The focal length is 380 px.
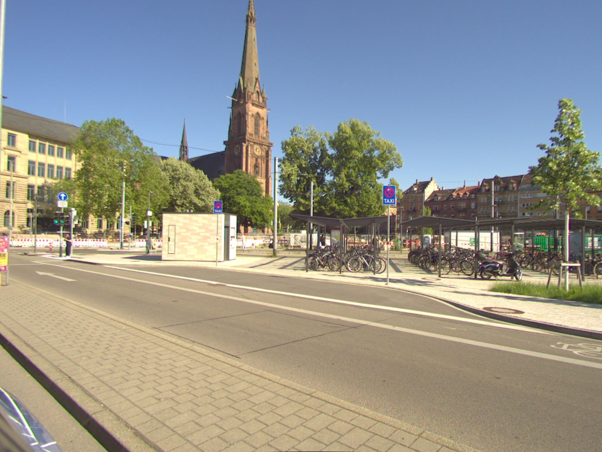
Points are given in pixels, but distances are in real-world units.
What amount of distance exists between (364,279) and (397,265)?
8.02 m

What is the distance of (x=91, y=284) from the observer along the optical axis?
11.7m

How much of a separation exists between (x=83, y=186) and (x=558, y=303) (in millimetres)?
70963

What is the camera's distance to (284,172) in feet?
200

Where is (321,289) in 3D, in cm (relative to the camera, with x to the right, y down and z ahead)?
(64, 186, 1137)

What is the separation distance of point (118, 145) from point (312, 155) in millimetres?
32925

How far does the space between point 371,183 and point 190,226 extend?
140 feet

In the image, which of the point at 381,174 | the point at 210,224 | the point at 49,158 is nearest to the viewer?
the point at 210,224

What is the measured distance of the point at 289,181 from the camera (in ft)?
197

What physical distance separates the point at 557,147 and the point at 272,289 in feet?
30.6

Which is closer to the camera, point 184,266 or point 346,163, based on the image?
point 184,266

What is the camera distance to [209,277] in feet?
48.2

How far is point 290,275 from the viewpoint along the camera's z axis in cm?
1498

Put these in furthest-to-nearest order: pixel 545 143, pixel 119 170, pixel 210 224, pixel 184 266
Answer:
pixel 119 170, pixel 210 224, pixel 184 266, pixel 545 143

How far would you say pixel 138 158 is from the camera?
6428 centimetres

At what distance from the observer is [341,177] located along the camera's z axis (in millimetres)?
57298

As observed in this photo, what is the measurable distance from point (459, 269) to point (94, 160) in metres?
60.8

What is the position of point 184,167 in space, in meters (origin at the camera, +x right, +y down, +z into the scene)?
(-23.11, -11.29, 75.44)

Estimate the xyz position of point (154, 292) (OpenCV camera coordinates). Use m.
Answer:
(-4.00, 1.76, 10.48)

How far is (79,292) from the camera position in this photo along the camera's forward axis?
33.0 feet

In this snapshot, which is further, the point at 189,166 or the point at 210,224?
the point at 189,166

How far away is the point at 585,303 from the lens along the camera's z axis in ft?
30.9

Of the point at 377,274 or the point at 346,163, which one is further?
the point at 346,163
